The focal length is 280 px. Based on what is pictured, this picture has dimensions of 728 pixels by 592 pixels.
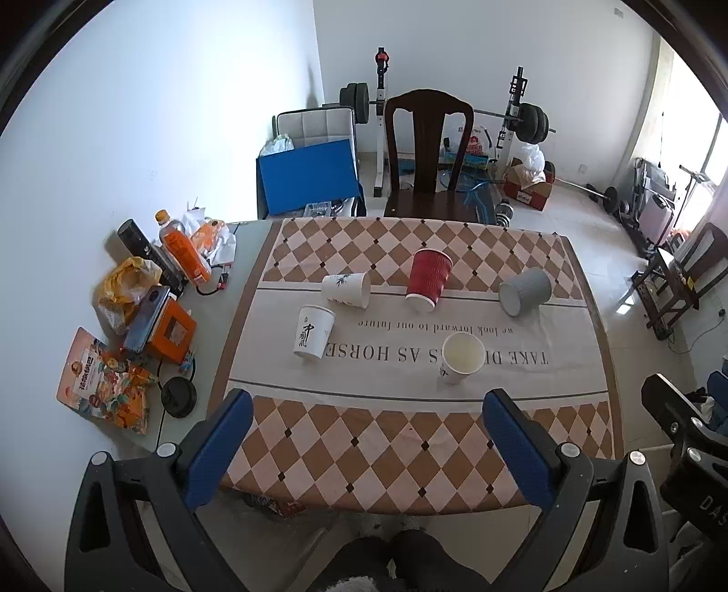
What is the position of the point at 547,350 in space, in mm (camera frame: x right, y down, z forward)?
(391, 90, 509)

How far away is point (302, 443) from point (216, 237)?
603 mm

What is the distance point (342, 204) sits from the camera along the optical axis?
1.253 meters

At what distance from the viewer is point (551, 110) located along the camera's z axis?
154.8cm

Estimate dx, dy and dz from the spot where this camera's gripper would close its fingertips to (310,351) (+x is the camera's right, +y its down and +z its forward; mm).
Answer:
(-98, 41, 355)

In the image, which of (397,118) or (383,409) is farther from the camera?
(397,118)

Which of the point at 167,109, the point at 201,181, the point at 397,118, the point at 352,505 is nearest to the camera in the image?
the point at 352,505

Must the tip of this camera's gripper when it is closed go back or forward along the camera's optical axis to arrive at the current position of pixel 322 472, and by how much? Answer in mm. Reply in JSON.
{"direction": "forward", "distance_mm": 282}

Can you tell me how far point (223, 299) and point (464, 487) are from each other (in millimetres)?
654

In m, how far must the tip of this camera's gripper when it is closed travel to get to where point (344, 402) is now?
0.378

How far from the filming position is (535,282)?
50.8cm

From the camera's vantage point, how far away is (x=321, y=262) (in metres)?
0.662

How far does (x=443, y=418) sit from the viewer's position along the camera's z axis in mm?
456

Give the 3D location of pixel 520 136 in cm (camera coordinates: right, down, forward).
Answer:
(116.0, -129.3, 157.1)

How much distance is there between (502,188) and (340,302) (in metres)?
2.122

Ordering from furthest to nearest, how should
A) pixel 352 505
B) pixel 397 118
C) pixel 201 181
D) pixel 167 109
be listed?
pixel 397 118, pixel 201 181, pixel 167 109, pixel 352 505

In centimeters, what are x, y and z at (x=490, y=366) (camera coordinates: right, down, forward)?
(24.4, 11.3, 50.1)

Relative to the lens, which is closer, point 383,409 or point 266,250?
point 383,409

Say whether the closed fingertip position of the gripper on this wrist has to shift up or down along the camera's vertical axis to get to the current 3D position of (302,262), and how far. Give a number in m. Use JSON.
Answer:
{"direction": "up", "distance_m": 0.148}

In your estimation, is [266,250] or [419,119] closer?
[266,250]

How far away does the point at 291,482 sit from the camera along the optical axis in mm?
402

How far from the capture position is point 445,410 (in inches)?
18.22

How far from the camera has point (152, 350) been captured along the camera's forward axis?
1.524ft

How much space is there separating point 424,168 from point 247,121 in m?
0.863

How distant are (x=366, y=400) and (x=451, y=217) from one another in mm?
1071

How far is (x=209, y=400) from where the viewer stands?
483 mm

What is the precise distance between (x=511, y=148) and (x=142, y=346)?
253.2 centimetres
